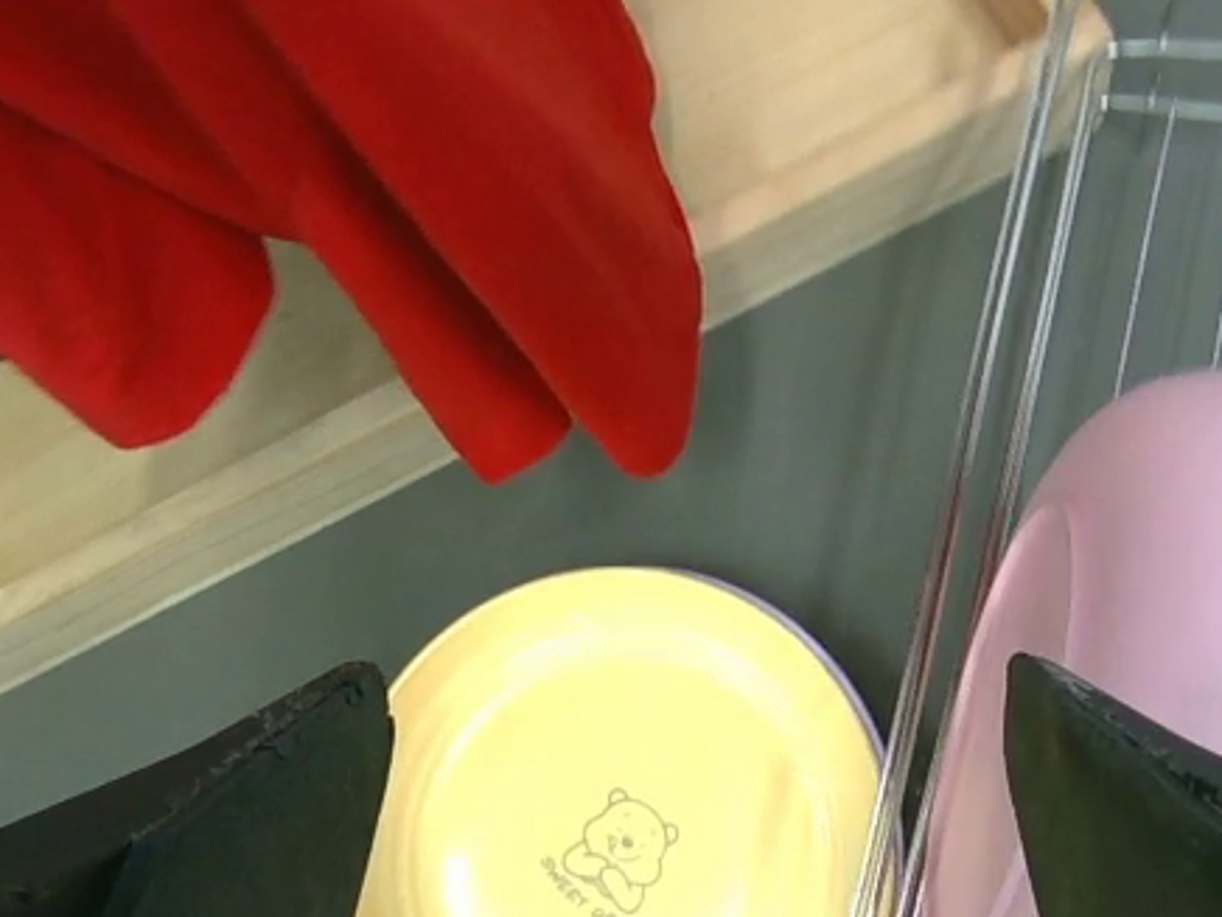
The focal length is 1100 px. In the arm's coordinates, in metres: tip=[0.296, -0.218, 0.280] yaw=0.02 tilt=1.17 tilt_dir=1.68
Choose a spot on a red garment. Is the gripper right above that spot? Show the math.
Red garment: at (63, 88)
Where the gripper would land: (839, 797)
Error right in the image ≈ -0.122 m
Error up in the image ≈ 0.117 m
Image right, in the arm's axes = (cos(yaw), sin(yaw)) = (cos(0.02), sin(0.02)) = (1.000, 0.020)
Image up, in the arm's axes = (-sin(yaw), cos(yaw)) = (-0.020, 1.000)
Move = error right · image right + error up · image up = -0.122 · (1.000, 0.020) + 0.117 · (-0.020, 1.000) = (-0.124, 0.115) m
New position = tip + move = (0.296, -0.218) + (-0.124, 0.115) = (0.172, -0.103) m
Distance to move = √((-0.124)² + 0.115²) = 0.169 m
Lined up (within 0.02 m)? 0.169 ≥ 0.02, so no
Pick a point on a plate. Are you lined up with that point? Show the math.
Plate: at (623, 831)
Where the gripper would land: (839, 797)
Error right in the image ≈ -0.079 m
Error up in the image ≈ -0.010 m
Image right, in the arm's axes = (cos(yaw), sin(yaw)) = (cos(0.02), sin(0.02)) = (1.000, 0.020)
Image up, in the arm's axes = (-sin(yaw), cos(yaw)) = (-0.020, 1.000)
Move = error right · image right + error up · image up = -0.079 · (1.000, 0.020) + (-0.010) · (-0.020, 1.000) = (-0.079, -0.012) m
New position = tip + move = (0.296, -0.218) + (-0.079, -0.012) = (0.217, -0.230) m
Distance to move = √((-0.079)² + (-0.012)²) = 0.080 m
Lined up (within 0.02 m)? 0.080 ≥ 0.02, so no
